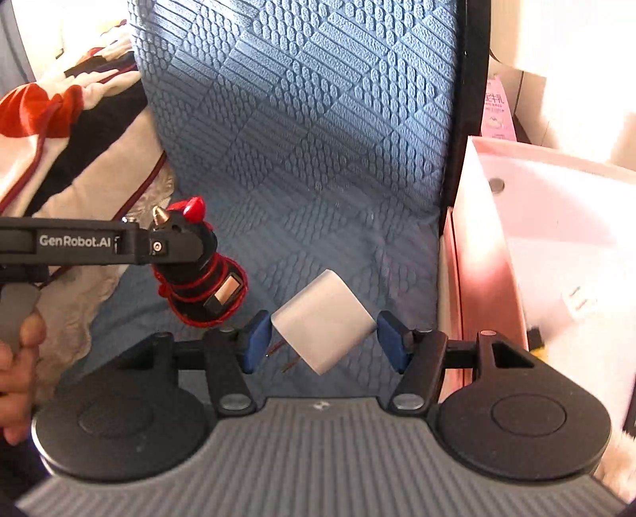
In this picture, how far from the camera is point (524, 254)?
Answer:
267 mm
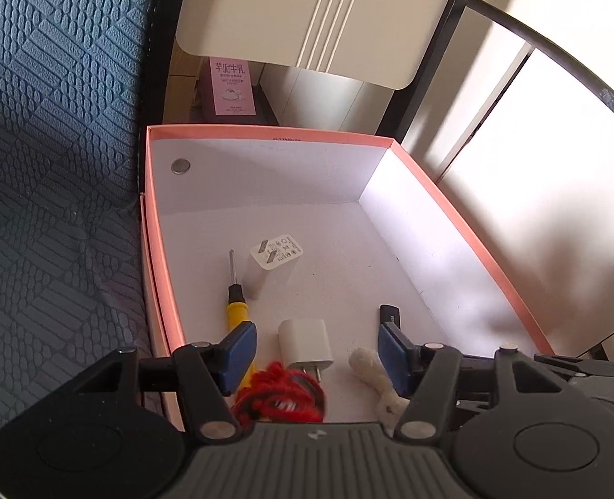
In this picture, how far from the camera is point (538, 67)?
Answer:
345 mm
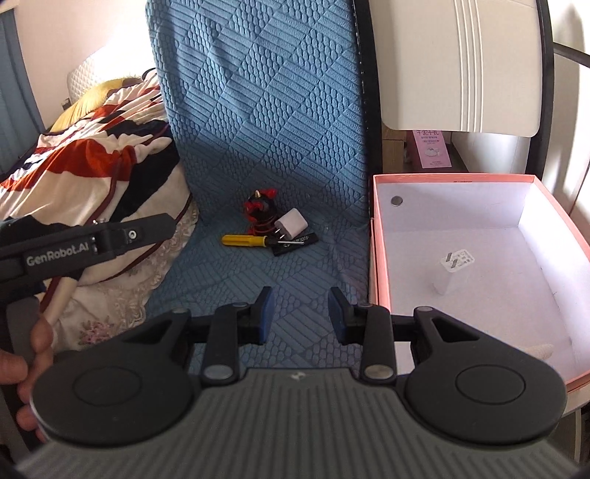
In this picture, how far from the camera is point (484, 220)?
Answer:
415 mm
